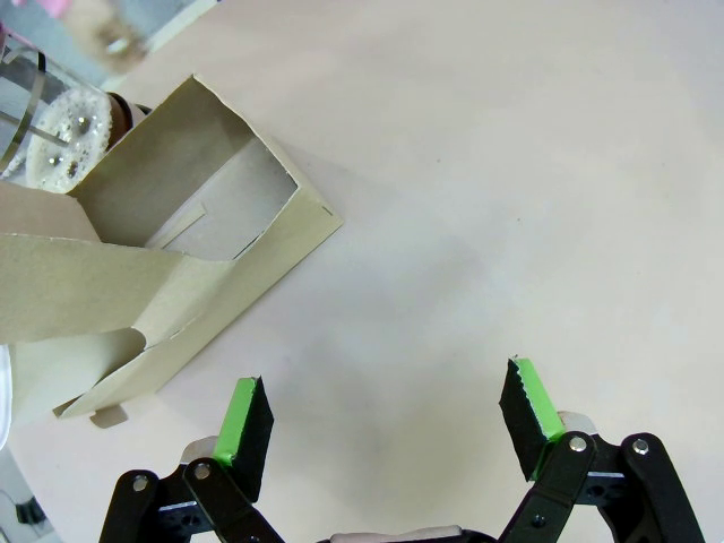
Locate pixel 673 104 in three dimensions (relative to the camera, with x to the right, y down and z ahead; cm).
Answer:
(22.2, -12.3, 21.3)

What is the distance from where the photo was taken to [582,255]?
22.0 cm

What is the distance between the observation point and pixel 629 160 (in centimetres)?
21.8

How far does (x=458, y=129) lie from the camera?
0.235 meters

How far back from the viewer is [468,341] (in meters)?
0.228

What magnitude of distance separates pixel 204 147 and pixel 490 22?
0.207 m

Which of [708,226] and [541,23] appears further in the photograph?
[541,23]

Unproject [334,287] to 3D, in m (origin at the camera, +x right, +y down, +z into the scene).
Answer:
(-0.016, 0.006, 0.241)

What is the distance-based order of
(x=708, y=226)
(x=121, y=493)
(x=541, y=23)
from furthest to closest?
(x=541, y=23)
(x=708, y=226)
(x=121, y=493)

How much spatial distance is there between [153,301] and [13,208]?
0.233 ft

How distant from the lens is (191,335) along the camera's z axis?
0.210m

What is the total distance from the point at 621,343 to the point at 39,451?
0.480 m

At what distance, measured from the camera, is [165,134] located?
0.608ft

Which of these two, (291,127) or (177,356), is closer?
(177,356)

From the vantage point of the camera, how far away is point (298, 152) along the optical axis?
0.817 feet

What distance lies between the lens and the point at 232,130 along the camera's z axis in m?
0.230

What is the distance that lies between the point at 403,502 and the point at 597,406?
0.134m

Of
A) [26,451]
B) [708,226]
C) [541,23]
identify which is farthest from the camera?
[26,451]

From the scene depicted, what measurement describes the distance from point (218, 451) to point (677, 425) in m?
0.274

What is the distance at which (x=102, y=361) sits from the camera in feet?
0.548

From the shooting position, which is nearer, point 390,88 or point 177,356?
point 177,356

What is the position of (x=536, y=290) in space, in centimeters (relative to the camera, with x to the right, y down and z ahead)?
(10.1, 0.7, 22.4)

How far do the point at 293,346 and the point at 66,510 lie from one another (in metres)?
0.296
